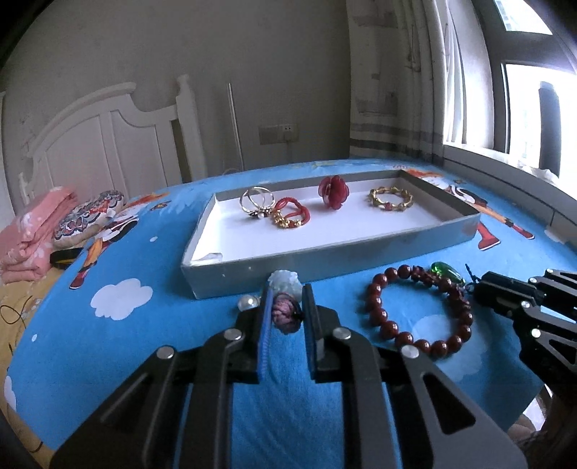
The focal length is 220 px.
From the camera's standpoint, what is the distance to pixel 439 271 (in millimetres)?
149

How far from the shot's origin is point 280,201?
293 mm

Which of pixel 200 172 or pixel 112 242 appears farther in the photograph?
pixel 200 172

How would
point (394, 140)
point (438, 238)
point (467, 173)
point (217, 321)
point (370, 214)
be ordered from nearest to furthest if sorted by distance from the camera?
point (217, 321) < point (438, 238) < point (370, 214) < point (467, 173) < point (394, 140)

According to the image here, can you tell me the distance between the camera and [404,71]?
495 millimetres

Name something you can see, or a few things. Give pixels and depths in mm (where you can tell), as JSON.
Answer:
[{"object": "white headboard", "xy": [108, 144], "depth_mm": 751}, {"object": "grey tray", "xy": [317, 261], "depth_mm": 160}, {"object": "patterned cushion", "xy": [84, 218]}, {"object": "gold bracelet", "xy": [391, 199]}, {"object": "red flower", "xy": [333, 191], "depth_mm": 267}, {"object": "dark red bead bracelet", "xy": [418, 310]}]

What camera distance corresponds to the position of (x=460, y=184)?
349mm

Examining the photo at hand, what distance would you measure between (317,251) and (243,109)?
0.917 metres

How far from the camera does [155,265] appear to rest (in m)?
0.214

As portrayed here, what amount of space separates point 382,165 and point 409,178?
0.210 metres

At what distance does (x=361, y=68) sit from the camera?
601mm

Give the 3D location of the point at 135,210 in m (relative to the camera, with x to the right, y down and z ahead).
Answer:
(-0.313, -0.057, 0.378)

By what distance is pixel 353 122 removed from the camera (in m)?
0.730

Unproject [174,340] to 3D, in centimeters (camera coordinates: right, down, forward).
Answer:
(-8.0, 7.2, 13.1)

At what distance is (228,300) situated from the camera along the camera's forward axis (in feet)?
0.536

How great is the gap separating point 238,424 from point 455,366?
126mm

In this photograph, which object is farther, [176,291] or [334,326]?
[176,291]

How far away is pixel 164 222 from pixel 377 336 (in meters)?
0.331
